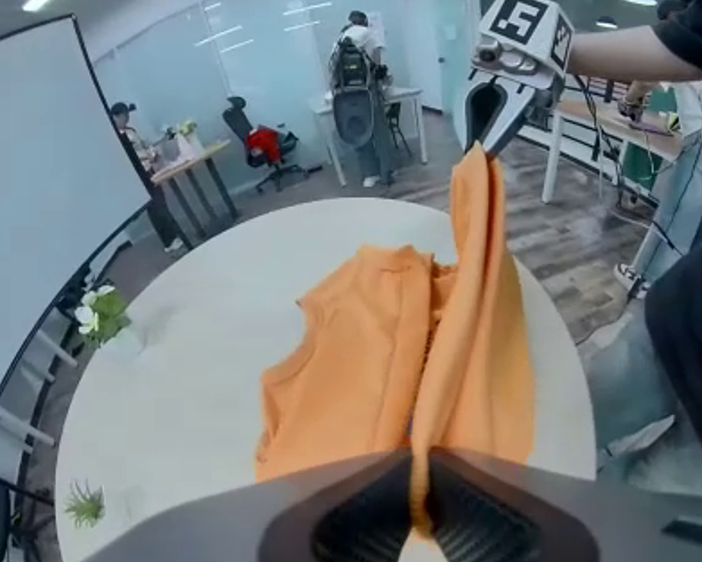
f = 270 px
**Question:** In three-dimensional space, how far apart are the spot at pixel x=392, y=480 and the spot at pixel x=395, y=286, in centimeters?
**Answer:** 30.9 cm

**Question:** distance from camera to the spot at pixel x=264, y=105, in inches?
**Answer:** 122.4 in

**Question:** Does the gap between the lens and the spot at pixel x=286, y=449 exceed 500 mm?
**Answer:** no

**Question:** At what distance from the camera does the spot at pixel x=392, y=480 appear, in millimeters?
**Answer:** 79 mm

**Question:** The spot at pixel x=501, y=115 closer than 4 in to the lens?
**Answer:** no

